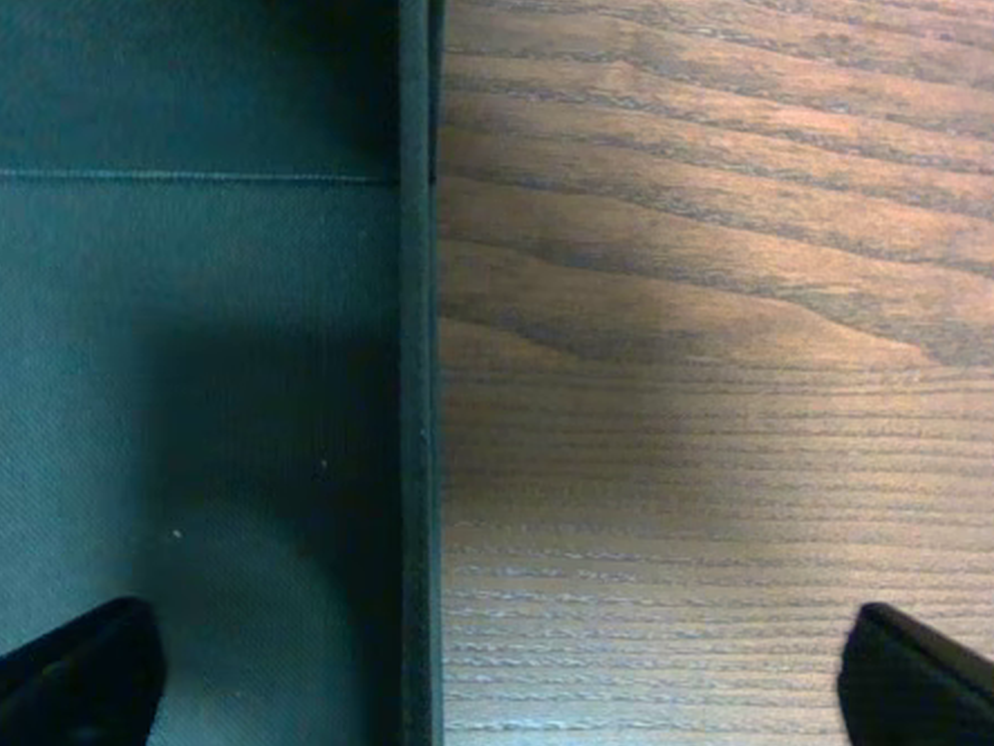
sideways move needed to align with the box seen at <104, 267>? [centimeters] Answer in a sentence.
Answer:
Lining my fingers up with the box seen at <104, 267> takes a sideways move of 8.1 centimetres left.
Does pointing the jaws straight at the box seen at <104, 267> require an upward or a downward shift in the gripper camera image? Answer in a sentence.
Answer:
In the wrist camera frame, the gripper points at the box seen at <104, 267> by going up.
How far should I advance the hand so its fingertips are level with the box seen at <104, 267>? [centimeters] Answer in a sentence.
Answer:
The along-axis distance from the fingertips to the box seen at <104, 267> works out to 7.5 centimetres.
